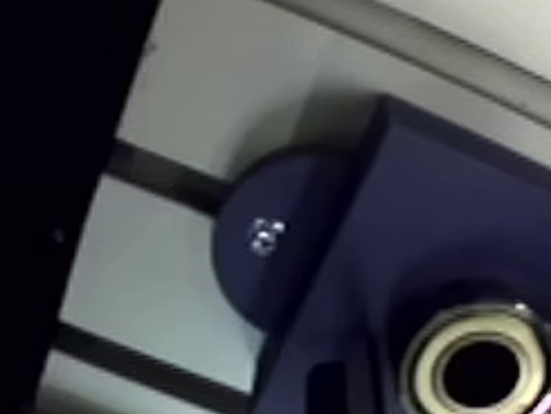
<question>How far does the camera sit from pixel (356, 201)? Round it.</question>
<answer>Approximately 17 cm.</answer>
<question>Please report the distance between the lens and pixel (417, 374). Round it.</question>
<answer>Maybe 17 cm.</answer>
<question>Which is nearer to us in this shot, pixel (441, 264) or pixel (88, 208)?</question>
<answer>Closer: pixel (441, 264)</answer>
